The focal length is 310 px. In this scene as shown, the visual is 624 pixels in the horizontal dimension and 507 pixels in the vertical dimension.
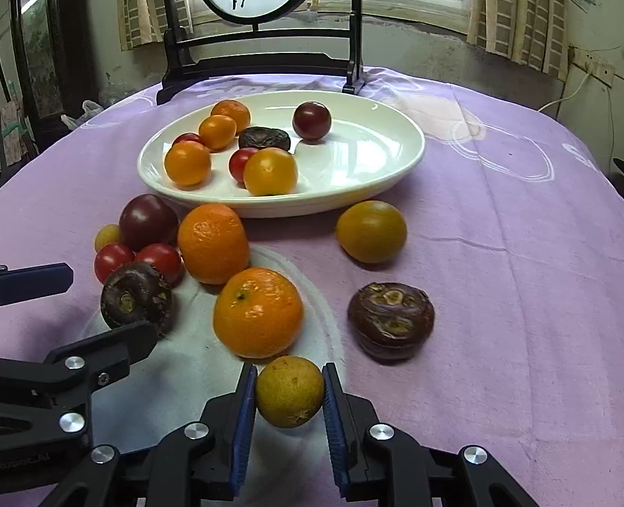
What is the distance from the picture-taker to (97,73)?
3.739 ft

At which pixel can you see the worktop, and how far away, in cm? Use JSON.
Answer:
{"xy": [542, 302], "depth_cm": 16.6}

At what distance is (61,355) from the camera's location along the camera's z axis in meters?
0.076

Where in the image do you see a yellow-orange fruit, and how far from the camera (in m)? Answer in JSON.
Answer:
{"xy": [371, 230], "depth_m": 0.172}

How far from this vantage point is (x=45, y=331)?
14.7cm

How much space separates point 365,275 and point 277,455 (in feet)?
0.361

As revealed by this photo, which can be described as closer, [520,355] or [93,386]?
[93,386]

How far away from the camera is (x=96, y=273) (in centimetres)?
16.3

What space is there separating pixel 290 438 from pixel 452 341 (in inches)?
3.77

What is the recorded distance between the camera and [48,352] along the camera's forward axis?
136 mm

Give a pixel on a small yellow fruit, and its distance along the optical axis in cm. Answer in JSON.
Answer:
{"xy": [289, 392], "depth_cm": 9.6}

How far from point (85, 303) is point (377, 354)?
181mm

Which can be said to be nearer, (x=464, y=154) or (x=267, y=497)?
(x=267, y=497)

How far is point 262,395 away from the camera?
0.099 m

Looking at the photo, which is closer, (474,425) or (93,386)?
(93,386)

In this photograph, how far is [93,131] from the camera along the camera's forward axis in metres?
0.389

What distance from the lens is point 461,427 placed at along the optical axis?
0.379 ft

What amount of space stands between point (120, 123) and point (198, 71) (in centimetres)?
19.7

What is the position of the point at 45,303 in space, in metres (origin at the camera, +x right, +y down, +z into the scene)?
(-0.192, 0.029, 0.164)

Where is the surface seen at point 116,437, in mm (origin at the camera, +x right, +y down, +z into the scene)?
(-92, 84, 107)
